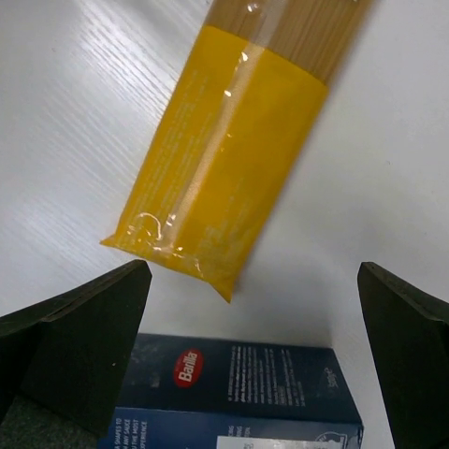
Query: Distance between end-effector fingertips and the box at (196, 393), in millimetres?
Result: Looks like 95 mm.
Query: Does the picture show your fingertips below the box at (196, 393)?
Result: No.
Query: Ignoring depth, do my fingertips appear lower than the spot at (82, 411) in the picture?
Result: No.
